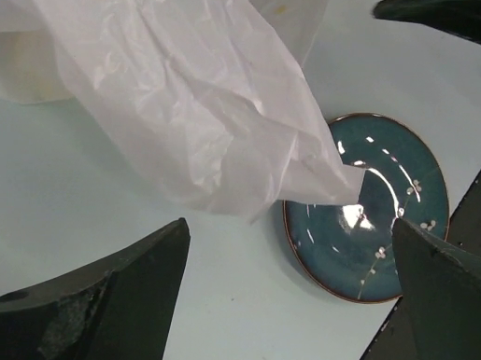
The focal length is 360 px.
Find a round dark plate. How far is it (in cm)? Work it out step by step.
Pixel: (341, 243)
Edge pixels: (325, 287), (414, 134)
Apparent size = √((414 - 325)² + (287 - 134)²) = 177 px
True size ≈ 21.4 cm
Depth = focal length · true size / apparent size = 360 · 21.4 / 177 = 43.5 cm
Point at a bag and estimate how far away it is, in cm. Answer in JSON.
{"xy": [158, 44], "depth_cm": 13.1}
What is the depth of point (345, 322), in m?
0.42
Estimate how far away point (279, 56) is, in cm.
14.2
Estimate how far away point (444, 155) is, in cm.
49.1
